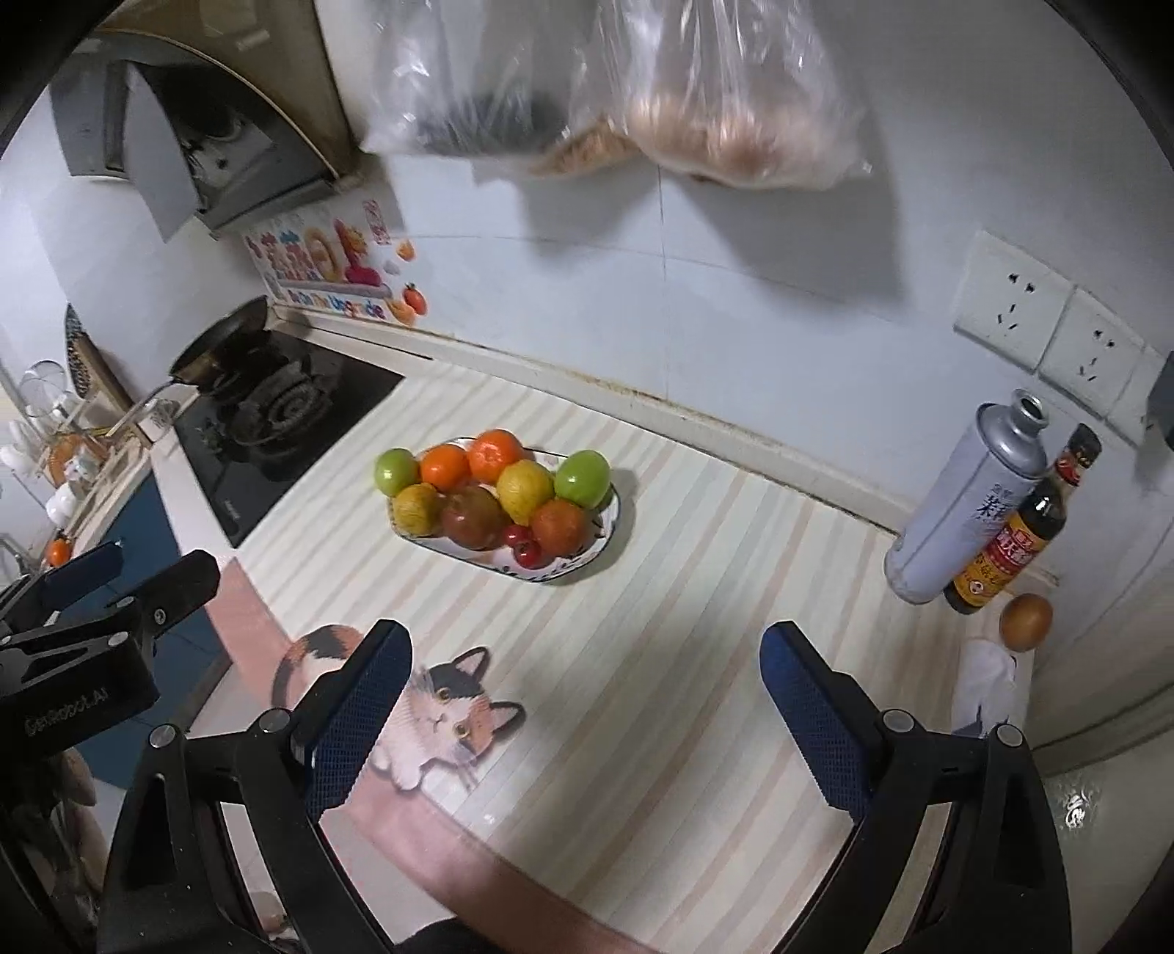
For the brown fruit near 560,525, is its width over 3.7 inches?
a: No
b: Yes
a
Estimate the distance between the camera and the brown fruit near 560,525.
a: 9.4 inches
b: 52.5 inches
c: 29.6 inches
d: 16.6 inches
d
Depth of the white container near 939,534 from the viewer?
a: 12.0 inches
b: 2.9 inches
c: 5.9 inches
a
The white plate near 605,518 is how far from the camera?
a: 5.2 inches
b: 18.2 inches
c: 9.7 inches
b
